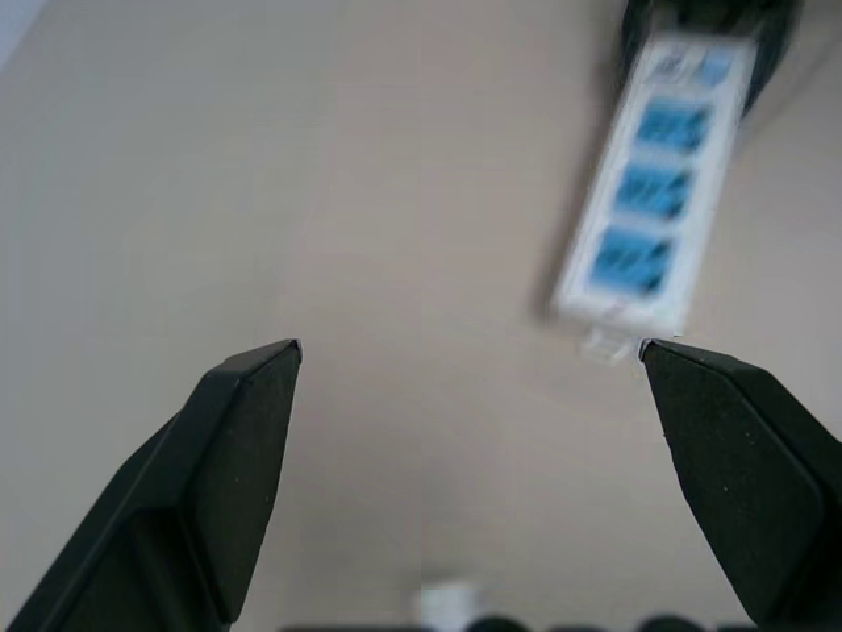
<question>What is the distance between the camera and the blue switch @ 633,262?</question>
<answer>Approx. 0.245 metres.</answer>
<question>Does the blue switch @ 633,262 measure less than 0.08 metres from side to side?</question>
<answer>Yes.</answer>
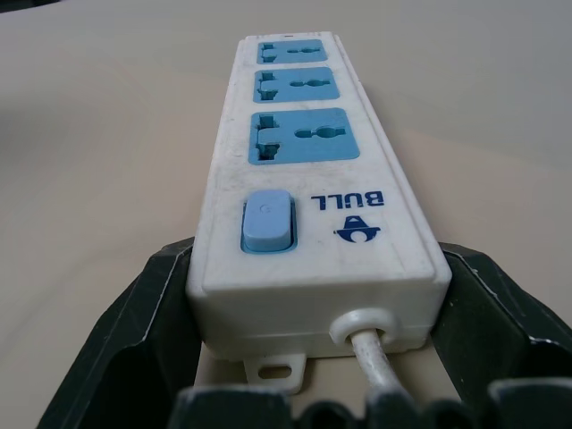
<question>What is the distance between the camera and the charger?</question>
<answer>Approx. 0.076 metres.</answer>
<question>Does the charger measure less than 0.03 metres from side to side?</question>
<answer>No.</answer>
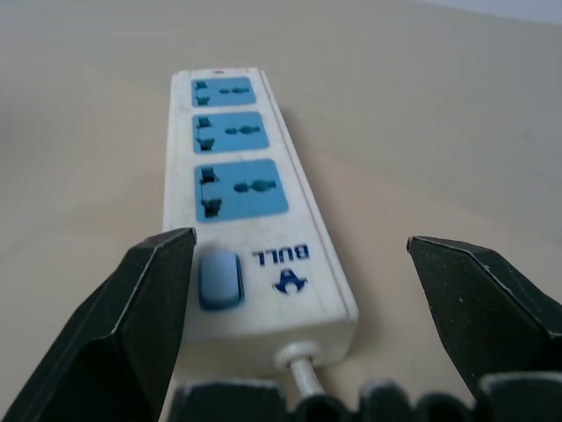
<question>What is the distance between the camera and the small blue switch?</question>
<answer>Approx. 0.096 metres.</answer>
